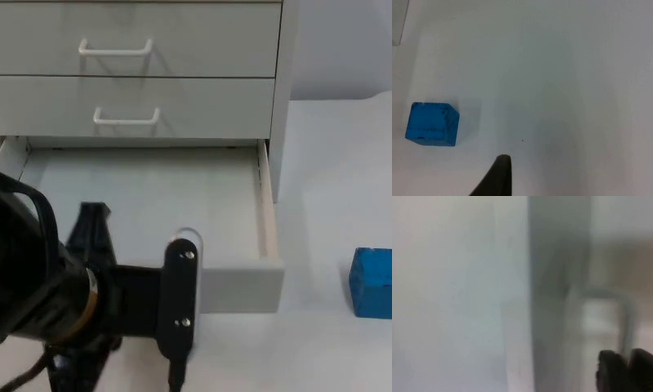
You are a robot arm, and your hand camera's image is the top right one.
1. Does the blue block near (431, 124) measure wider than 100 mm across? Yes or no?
No
